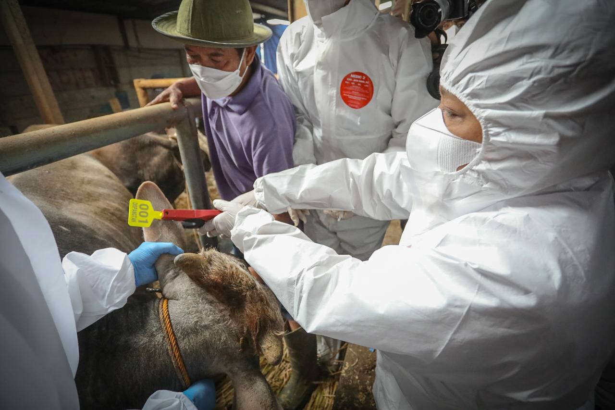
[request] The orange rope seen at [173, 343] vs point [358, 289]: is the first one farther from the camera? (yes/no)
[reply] Yes.
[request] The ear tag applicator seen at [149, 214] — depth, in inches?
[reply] ~32.0 inches.
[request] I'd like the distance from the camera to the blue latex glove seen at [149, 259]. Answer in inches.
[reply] ~31.9 inches.
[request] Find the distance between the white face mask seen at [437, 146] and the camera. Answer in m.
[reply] ~0.640 metres.
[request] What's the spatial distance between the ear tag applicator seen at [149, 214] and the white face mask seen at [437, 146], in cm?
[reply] ~68.1 centimetres.
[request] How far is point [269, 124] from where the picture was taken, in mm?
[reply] ~943 millimetres.
